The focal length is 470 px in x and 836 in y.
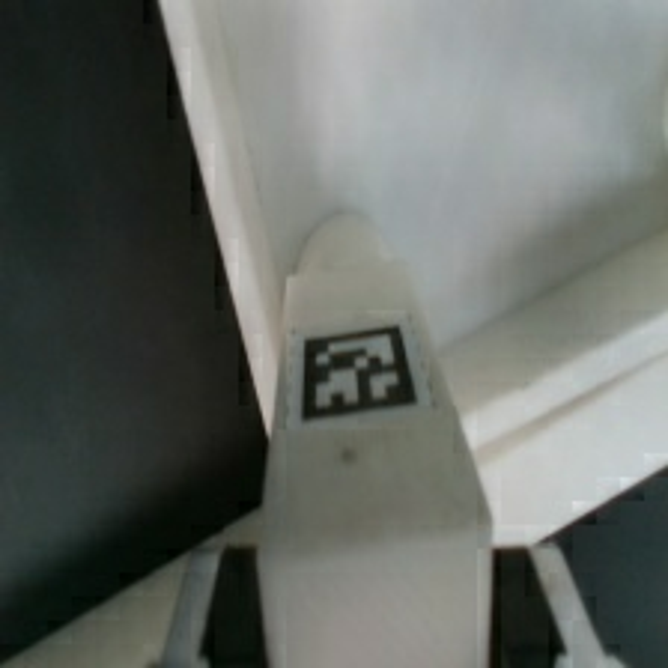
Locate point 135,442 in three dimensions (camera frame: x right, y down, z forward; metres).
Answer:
(-0.069, 0.022, 0.161)

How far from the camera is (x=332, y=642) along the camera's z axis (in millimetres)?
67

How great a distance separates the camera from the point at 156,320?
0.152 m

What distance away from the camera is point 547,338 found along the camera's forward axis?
140mm

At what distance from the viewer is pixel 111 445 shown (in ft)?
0.527

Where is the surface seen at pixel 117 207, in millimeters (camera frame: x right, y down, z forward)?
(-67, -21, 143)

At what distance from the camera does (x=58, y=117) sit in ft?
0.449

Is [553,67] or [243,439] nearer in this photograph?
[553,67]

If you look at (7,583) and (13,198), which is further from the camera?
(7,583)

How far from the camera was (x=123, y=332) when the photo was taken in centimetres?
15.2

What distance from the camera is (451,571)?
65mm

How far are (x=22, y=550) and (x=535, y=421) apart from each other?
0.175m

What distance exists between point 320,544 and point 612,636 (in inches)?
6.85

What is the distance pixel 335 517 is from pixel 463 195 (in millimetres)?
97

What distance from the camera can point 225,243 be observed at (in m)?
0.118

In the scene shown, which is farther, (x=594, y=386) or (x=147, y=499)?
(x=147, y=499)

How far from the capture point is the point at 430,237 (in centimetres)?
14.8

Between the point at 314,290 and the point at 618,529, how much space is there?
0.140 meters

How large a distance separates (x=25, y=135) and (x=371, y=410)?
0.120 metres

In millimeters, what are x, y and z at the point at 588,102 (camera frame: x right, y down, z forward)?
(74, -38, 141)
